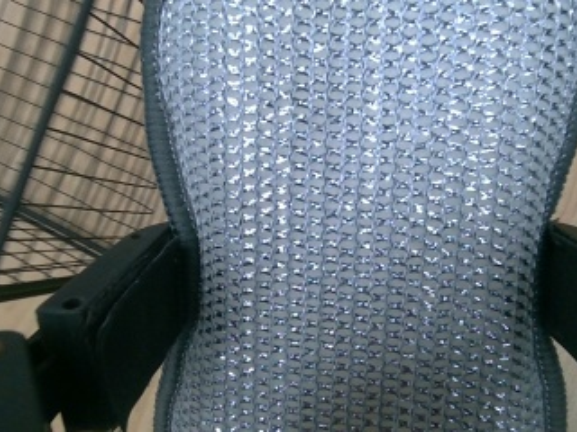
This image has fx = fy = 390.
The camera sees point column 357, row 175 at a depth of 7cm.
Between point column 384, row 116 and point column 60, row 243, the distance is 21cm.
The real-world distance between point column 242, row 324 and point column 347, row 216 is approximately 3cm.
